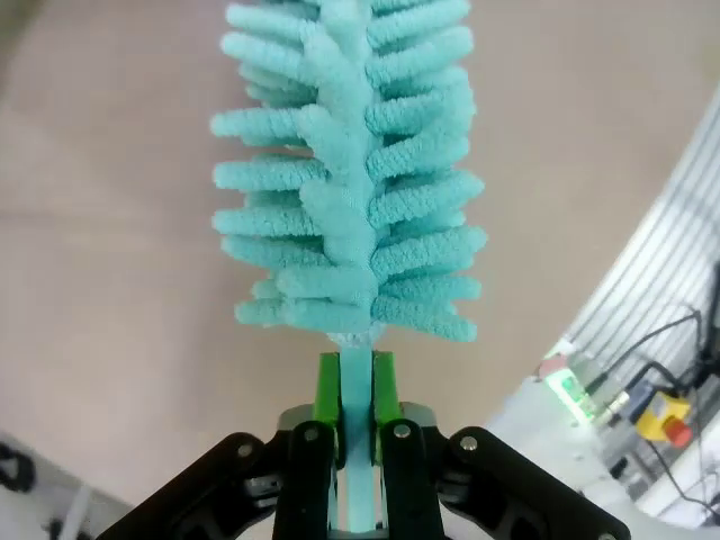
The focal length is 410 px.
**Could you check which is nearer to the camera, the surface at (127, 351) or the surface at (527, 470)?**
surface at (527, 470)

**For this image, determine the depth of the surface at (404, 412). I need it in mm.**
114

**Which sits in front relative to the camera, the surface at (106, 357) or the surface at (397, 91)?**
surface at (397, 91)

